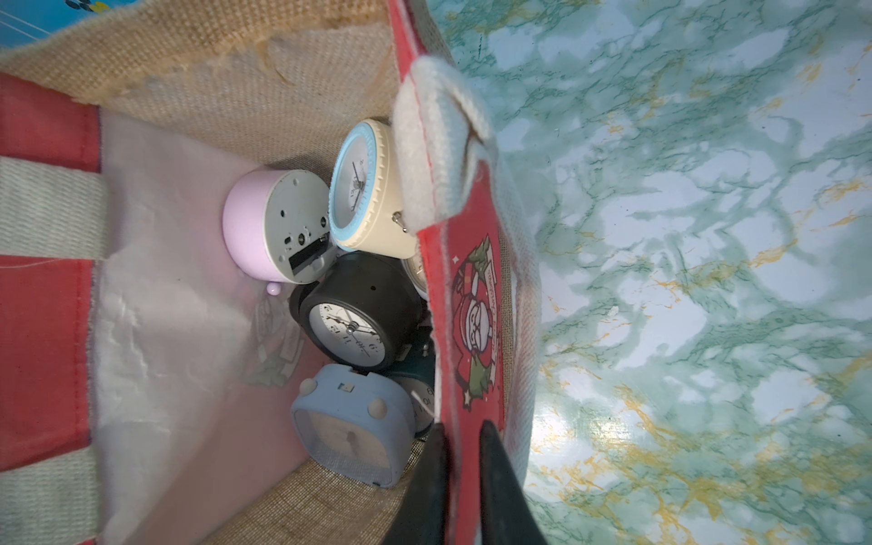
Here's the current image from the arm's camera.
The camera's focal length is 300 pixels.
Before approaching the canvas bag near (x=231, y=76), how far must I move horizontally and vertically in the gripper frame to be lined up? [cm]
9.4 to the left and 9.8 up

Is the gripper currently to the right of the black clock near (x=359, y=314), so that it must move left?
yes

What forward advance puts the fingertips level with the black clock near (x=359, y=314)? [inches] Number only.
4.8

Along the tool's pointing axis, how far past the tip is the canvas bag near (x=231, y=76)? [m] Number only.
0.088

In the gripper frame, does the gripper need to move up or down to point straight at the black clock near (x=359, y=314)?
down

